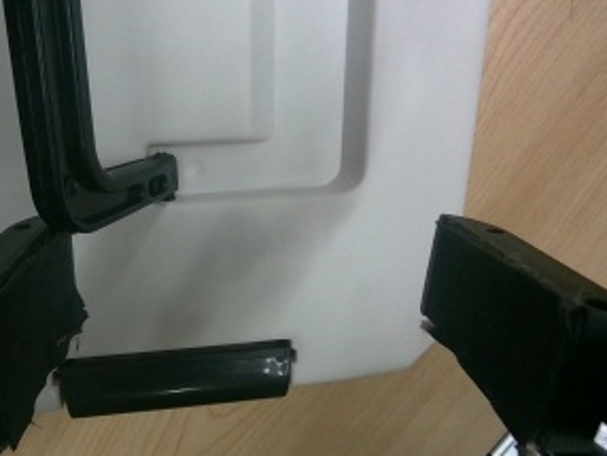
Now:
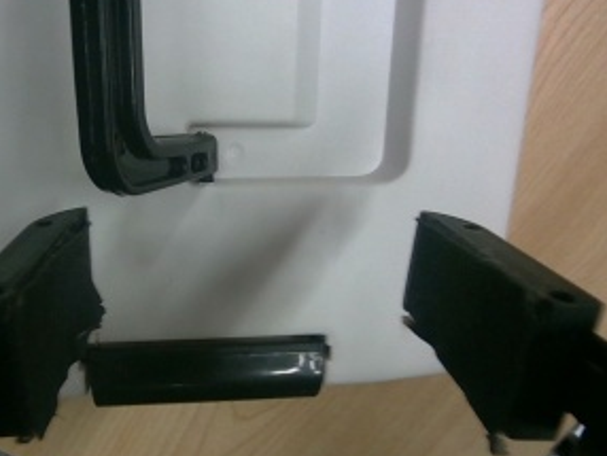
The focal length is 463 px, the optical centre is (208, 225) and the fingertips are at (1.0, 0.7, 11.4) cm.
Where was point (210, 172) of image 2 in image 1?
[171, 191]
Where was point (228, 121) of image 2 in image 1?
[186, 141]
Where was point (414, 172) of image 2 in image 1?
[372, 180]
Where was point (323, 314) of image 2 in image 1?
[288, 321]
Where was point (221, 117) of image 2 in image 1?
[179, 137]
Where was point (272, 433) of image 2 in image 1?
[247, 428]
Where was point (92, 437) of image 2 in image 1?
[72, 442]
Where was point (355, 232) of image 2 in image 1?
[318, 240]
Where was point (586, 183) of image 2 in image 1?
[539, 178]
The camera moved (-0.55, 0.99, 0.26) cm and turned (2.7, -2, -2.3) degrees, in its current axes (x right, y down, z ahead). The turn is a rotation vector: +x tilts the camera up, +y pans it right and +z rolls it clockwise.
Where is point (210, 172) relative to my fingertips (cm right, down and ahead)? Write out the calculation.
Match in image 1: (171, 191)
Lens distortion: small
With the camera's turn undone = (171, 191) rotated by (-2.7, 2, 2.3) degrees = (188, 212)
Disparity in y = 212 − 172 = 40 px
Pixels from centre = 212 − 225 = -13 px
Depth = (focal length × move down − pixels from centre × move ahead) / disparity = (463 × 0.99 − (-13) × 0.26) / 40 = (458.37 − (-3.38)) / 40 = 461.75 / 40 = 11.5 cm
Right of the camera = (x − centre x) × depth / focal length = (210 − 208) × 11.5 / 463 = 0.0 cm
Down from the camera = (y − centre y) × depth / focal length = (172 − 225) × 11.5 / 463 = -1.3 cm
Offset = (right, down, depth) − fingertips = (0.0, -1.3, 11.5) − (1.0, 0.7, 11.4) = (-1.0, -2.0, 0.1) cm
Between the fingers? no
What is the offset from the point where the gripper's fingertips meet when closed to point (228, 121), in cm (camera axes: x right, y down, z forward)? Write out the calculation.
Match in image 1: (186, 141)
Lens distortion: small
With the camera's turn undone = (186, 141) rotated by (-2.7, 2, 2.3) degrees = (205, 163)
Disparity in y = 163 − 121 = 42 px
Pixels from centre = 163 − 225 = -62 px
Depth = (focal length × move down − pixels from centre × move ahead) / disparity = (463 × 0.99 − (-62) × 0.26) / 42 = (458.37 − (-16.12)) / 42 = 474.49 / 42 = 11.3 cm
Right of the camera = (x − centre x) × depth / focal length = (228 − 208) × 11.3 / 463 = 0.5 cm
Down from the camera = (y − centre y) × depth / focal length = (121 − 225) × 11.3 / 463 = -2.5 cm
Offset = (right, down, depth) − fingertips = (0.5, -2.5, 11.3) − (1.0, 0.7, 11.4) = (-0.5, -3.2, -0.1) cm
Between the fingers? no
